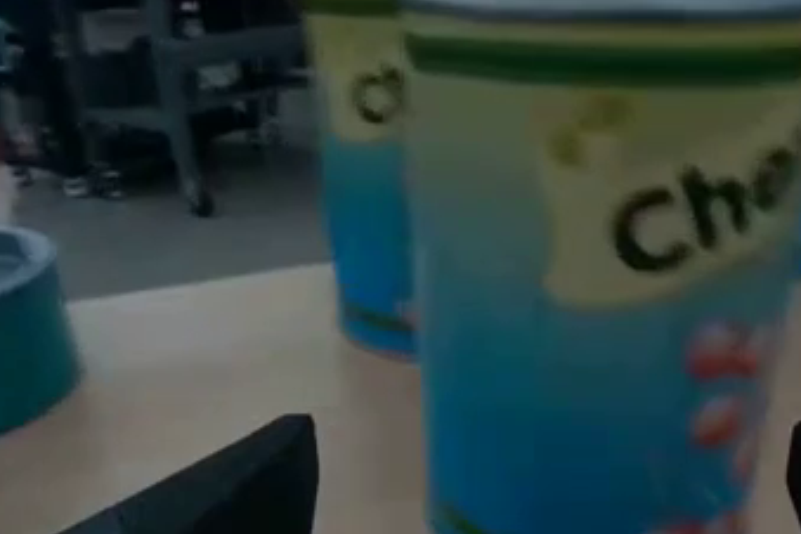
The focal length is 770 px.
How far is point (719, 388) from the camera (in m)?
0.112
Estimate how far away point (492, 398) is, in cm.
11.5
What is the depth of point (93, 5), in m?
3.128
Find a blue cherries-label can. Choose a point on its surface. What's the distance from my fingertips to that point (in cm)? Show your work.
Where the fingertips would meet: pixel (572, 463), depth ~ 11.0 cm
Blue cherries-label can: pixel (627, 284), depth ~ 10.0 cm
Ahead = object depth - fingertip depth = 10.0 - 11.0 = -1.0 cm
Right of the fingertips ~ 0.6 cm
Down from the fingertips ~ -2.5 cm
Distance = sqrt(ahead**2 + right**2 + down**2) = sqrt((-1.0)**2 + 0.6**2 + (-2.5)**2) = 2.8 cm
